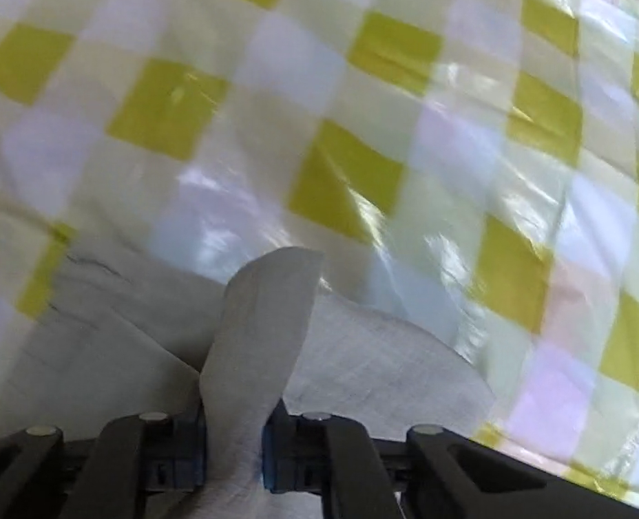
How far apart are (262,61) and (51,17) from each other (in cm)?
15.1

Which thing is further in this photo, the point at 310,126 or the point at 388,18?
the point at 388,18

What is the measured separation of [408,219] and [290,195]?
0.068 meters

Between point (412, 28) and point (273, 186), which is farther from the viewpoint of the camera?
point (412, 28)

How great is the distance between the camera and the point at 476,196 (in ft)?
0.990

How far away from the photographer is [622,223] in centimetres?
32.1

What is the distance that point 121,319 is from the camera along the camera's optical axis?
0.241m

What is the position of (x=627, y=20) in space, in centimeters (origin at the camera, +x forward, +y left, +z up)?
(38.2, -30.1, 22.2)

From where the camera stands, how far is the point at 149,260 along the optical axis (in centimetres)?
24.9

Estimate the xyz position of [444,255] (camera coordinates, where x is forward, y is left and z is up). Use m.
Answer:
(0.287, -0.072, 0.003)

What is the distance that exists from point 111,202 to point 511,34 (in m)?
0.310

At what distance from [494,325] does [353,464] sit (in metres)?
0.225

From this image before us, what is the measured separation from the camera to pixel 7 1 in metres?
0.282

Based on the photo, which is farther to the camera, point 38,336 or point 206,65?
point 206,65

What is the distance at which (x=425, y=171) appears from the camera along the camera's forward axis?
0.297 metres

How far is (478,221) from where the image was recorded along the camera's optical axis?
298 millimetres

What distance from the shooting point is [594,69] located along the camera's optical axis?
356 mm
